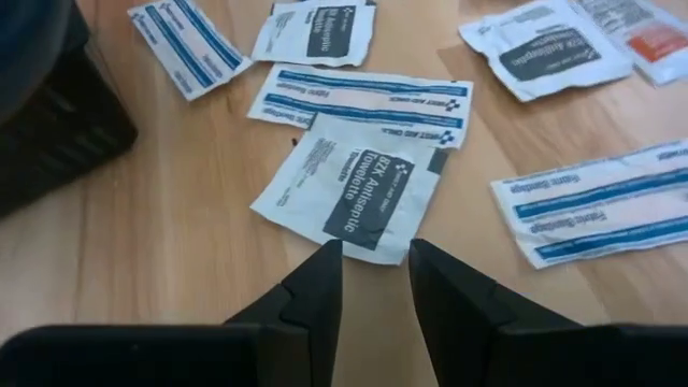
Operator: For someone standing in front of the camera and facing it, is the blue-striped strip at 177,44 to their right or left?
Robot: right
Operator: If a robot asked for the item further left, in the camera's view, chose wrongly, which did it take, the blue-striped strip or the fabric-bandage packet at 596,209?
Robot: the fabric-bandage packet
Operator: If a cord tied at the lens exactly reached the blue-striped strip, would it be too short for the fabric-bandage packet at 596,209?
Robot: no
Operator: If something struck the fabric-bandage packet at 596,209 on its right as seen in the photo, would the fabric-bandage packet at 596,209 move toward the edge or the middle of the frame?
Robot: the middle
